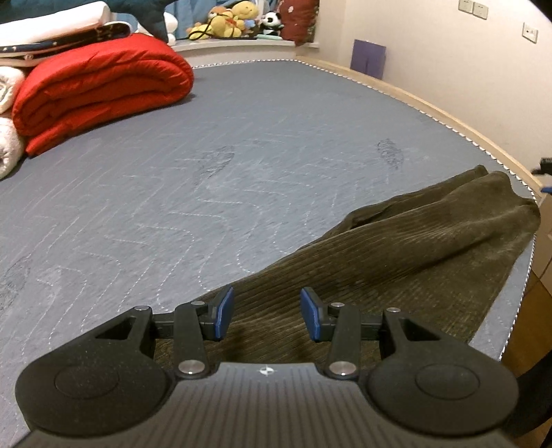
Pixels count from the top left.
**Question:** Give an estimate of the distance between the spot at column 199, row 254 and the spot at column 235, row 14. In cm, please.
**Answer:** 158

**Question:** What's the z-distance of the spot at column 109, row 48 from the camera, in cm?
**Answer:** 47

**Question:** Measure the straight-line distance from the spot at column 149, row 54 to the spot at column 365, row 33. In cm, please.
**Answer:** 141

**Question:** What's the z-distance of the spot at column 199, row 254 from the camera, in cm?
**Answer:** 31

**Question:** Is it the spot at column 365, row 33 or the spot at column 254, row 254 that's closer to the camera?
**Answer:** spot at column 254, row 254

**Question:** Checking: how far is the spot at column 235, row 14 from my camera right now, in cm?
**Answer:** 114

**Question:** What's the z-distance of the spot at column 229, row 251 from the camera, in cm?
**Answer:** 32

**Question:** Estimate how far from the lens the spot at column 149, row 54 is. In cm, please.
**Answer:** 53

